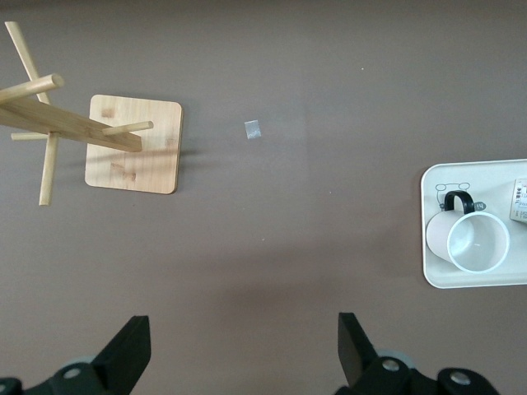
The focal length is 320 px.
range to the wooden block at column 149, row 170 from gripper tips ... 17.7 in.
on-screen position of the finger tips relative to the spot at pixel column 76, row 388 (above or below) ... Above.
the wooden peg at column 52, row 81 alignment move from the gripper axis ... 5.7 in to the left, then 5.6 in up.
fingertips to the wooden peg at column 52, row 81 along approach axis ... 3.0 in.
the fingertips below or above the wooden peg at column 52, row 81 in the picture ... Below.
